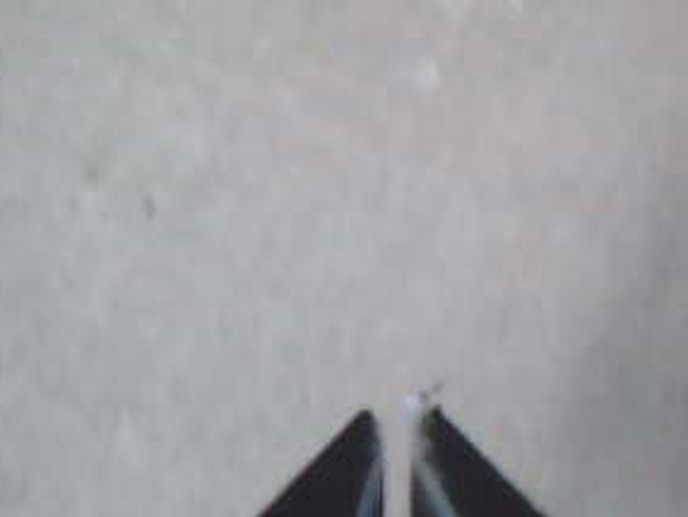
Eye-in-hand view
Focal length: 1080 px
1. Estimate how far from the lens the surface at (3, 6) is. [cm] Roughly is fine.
43
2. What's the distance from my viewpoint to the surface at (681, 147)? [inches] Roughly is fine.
18
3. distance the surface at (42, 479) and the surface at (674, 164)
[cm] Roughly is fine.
28
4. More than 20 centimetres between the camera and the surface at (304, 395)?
yes
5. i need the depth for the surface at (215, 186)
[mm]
421
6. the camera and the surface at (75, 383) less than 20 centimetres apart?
no
